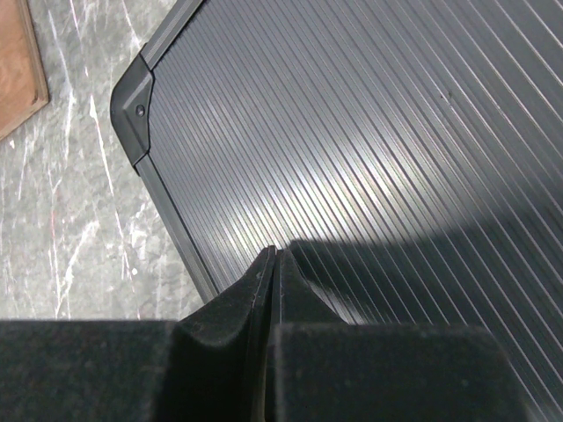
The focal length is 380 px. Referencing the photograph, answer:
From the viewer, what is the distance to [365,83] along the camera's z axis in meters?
0.125

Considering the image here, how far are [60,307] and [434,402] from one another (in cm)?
52.1

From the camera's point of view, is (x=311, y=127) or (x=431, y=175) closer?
(x=431, y=175)

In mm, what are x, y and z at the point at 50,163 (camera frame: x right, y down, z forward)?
(-259, -53, 431)

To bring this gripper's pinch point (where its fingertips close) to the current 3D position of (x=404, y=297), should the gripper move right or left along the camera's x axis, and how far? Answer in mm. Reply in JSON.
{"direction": "right", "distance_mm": 43}

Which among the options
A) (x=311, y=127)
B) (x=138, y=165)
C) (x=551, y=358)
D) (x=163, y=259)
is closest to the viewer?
(x=551, y=358)

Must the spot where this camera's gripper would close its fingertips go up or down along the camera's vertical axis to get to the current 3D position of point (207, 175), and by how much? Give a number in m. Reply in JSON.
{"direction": "up", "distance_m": 0.034}

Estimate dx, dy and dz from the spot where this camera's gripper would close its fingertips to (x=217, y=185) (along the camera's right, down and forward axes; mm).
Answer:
(-26, -29, 17)

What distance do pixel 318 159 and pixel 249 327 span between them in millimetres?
77

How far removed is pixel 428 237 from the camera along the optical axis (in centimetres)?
11.9

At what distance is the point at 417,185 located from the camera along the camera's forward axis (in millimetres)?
119

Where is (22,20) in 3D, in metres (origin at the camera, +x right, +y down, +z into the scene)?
(-0.277, -0.204, 0.410)

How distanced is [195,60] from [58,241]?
36.9 centimetres

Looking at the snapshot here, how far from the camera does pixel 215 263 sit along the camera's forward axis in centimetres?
17.3

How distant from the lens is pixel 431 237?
11.9 centimetres

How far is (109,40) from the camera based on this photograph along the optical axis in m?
0.348

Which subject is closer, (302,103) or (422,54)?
(422,54)

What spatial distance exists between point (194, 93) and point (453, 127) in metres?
0.108

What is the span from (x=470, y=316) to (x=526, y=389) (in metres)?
0.025

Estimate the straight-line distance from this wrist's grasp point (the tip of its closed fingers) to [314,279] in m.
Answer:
0.017

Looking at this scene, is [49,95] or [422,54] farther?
[49,95]

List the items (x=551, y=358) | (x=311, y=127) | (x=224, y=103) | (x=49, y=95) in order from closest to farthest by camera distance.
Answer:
(x=551, y=358), (x=311, y=127), (x=224, y=103), (x=49, y=95)

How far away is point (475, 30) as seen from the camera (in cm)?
10.5

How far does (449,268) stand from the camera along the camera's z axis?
0.383 ft

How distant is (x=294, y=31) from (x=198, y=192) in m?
0.079

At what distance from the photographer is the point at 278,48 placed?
5.51 inches

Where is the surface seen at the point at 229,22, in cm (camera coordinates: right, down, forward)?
(-2.1, -7.5, 15.1)
